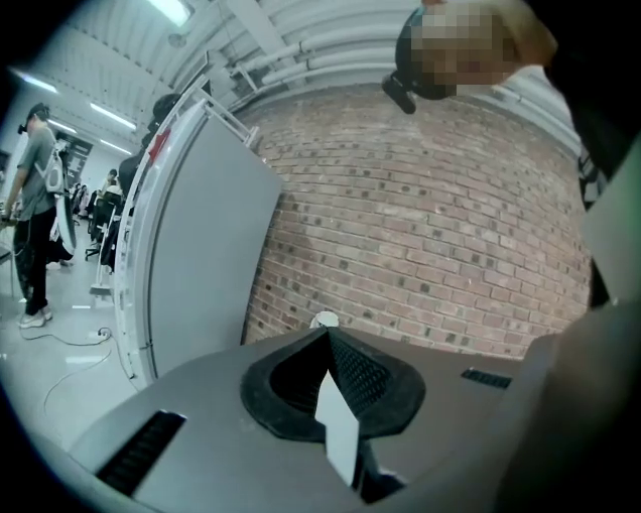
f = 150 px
sensor-to-point at column 254, row 212 distance	647 millimeters
the point at column 206, row 288 camera distance	514 millimeters
the point at column 267, row 124 depth (from camera)	1024 millimeters
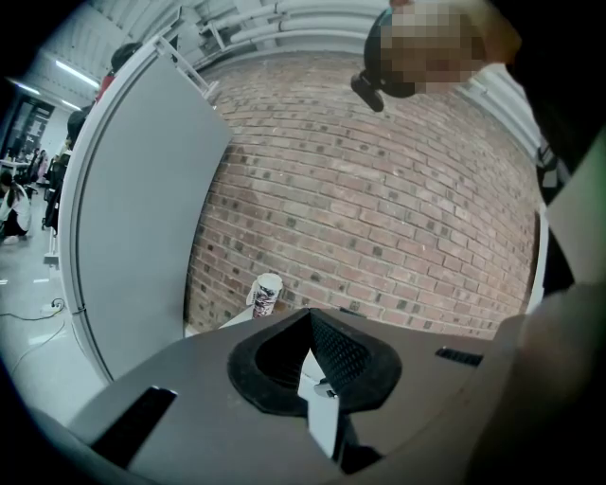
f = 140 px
sensor-to-point at column 322, row 236 distance	543 millimeters
the point at column 317, row 150 camera distance	553 millimeters
the point at column 317, row 224 depth (from camera)	547 millimeters
